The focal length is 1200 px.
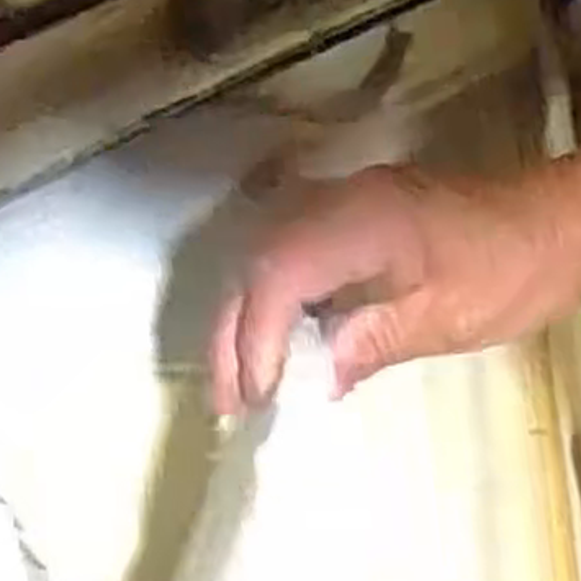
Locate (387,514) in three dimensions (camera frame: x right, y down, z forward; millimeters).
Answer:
(35, 82, 459)

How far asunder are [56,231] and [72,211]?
0.58 inches

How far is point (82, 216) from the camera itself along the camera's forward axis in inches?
21.91

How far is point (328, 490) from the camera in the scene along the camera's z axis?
18.03 inches

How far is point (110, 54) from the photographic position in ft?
1.599

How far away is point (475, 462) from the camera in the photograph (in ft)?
1.520

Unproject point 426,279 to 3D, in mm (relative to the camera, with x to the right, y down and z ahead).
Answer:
(41, -4, 380)

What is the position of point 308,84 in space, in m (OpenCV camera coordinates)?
(0.010, -0.111, 0.642)

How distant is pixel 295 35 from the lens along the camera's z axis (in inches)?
21.24

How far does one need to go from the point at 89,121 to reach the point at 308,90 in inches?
7.21

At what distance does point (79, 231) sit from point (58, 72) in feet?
0.319

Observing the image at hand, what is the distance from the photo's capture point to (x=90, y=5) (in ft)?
1.564

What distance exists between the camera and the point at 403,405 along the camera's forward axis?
1.515ft

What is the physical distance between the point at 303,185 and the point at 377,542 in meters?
0.186

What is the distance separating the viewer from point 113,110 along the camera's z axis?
0.495 metres

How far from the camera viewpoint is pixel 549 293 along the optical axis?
382 millimetres

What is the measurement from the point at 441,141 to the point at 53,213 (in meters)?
0.230

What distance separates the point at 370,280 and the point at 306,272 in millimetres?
20
